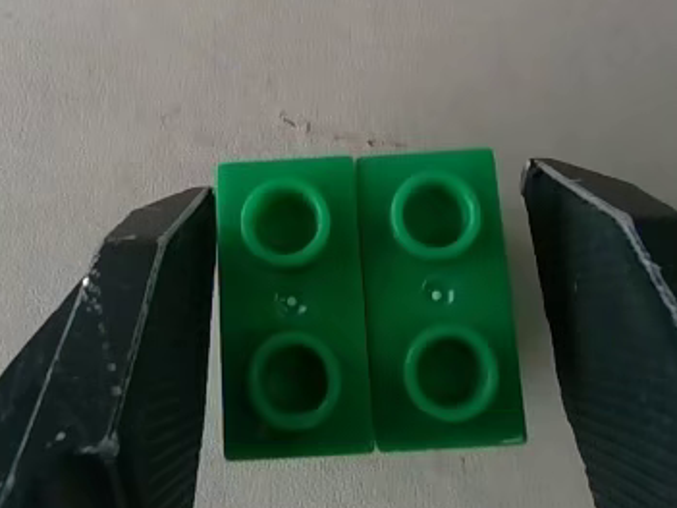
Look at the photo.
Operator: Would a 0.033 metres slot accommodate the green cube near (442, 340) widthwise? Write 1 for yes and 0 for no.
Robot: 1
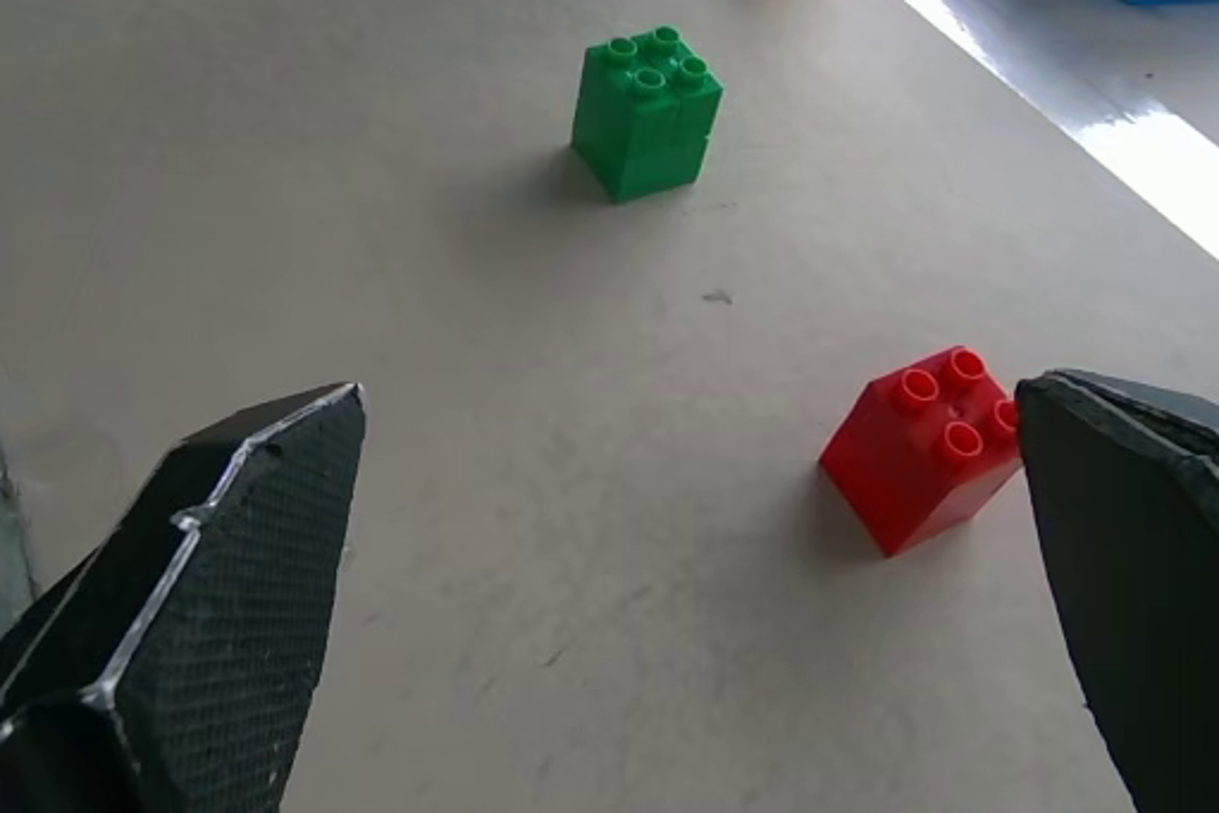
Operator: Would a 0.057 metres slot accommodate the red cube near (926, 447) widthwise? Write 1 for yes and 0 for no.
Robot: 1
